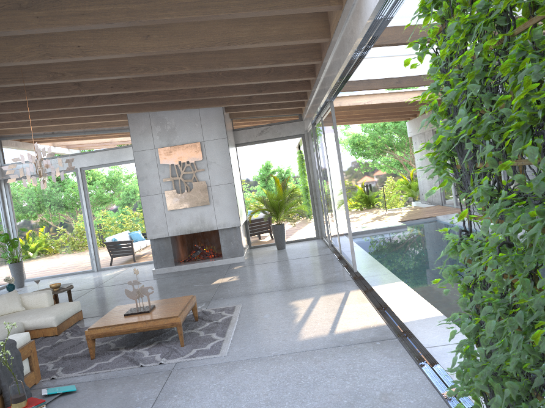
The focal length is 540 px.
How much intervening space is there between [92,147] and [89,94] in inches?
213

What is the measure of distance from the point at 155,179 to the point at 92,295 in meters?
2.83

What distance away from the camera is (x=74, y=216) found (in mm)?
13815

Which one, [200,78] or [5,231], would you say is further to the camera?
[5,231]

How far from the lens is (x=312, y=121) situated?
37.1 feet

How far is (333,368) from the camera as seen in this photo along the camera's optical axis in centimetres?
455

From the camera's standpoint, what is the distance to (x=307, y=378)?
4.41 meters

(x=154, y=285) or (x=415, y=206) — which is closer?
(x=154, y=285)

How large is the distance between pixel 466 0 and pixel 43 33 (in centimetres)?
548

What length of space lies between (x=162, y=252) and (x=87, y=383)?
6769 millimetres

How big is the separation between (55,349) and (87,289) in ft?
14.9

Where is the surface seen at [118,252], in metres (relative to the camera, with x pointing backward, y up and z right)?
(-13.85, -1.25, -3.94)

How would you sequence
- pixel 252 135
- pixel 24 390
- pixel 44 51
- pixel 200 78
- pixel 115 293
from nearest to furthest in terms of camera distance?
pixel 24 390 < pixel 44 51 < pixel 200 78 < pixel 115 293 < pixel 252 135

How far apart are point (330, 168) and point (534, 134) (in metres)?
8.32

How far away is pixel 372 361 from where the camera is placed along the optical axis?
459cm

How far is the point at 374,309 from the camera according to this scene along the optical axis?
6.24 meters

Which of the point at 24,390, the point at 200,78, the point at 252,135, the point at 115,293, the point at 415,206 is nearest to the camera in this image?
the point at 24,390

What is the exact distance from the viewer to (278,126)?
44.6 feet

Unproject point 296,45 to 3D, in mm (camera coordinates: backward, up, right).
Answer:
(-7363, 2144, 330)

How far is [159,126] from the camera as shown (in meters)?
11.6

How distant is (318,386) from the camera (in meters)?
4.20

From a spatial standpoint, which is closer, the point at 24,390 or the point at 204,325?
the point at 24,390

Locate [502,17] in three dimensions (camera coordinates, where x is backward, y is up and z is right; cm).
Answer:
(-181, 62, 76)
